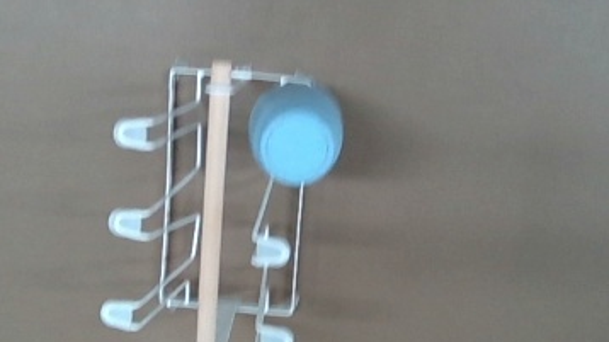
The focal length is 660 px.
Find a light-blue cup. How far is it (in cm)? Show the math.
Location: (295, 128)
Edges: (249, 135), (342, 135)
Apparent size = 342 - 249 = 93 px
Real size: about 6.8 cm
Distance = focal length * real size / apparent size = 660 * 6.8 / 93 = 48.3 cm
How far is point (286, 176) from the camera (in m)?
0.465
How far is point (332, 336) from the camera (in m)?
0.656
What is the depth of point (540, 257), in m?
0.629
